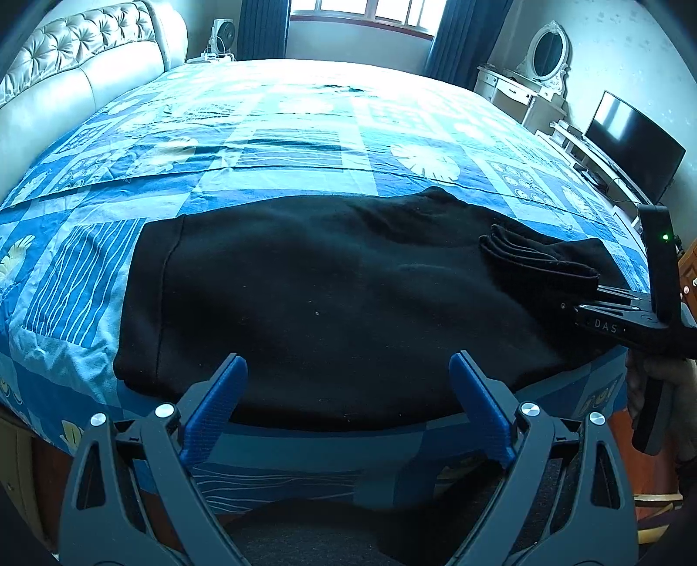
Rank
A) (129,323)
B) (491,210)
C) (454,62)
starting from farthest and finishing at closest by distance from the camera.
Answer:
(454,62)
(491,210)
(129,323)

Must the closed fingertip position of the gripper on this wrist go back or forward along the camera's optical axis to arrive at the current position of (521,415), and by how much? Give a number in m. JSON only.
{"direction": "back", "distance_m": 0.068}

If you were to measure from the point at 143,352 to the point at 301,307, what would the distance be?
112mm

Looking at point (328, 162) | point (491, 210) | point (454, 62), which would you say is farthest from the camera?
point (454, 62)

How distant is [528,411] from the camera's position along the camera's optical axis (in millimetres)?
63

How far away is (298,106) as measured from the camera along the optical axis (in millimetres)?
494

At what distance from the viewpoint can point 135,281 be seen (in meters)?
0.156

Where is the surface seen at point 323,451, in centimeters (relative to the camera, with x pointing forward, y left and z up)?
(15.0, 1.6, -11.0)

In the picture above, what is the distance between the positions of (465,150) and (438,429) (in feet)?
1.720

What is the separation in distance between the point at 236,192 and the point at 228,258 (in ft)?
0.445

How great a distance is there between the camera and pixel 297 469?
15.5cm

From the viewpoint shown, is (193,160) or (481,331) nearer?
(481,331)

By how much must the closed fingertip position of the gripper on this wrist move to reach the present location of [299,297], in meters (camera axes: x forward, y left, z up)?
(0.041, 0.031, 0.025)

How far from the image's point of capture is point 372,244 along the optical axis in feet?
0.716

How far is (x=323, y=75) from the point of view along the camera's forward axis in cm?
78.5

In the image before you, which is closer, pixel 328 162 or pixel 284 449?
pixel 284 449

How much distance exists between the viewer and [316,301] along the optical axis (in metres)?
0.173

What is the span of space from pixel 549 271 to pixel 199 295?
288 millimetres

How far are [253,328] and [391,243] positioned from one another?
0.137 meters

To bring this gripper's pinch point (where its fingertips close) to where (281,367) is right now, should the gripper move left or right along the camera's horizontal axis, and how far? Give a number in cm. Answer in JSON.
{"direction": "left", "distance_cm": 3.8}

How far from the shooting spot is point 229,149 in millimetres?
339

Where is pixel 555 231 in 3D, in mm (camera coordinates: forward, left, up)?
(350, -349, 85)

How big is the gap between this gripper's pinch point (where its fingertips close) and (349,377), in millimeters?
29

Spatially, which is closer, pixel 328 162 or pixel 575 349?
pixel 575 349

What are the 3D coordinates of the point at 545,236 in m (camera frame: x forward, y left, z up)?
(0.295, -0.272, 0.064)

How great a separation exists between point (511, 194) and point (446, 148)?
158mm

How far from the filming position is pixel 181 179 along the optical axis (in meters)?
0.284
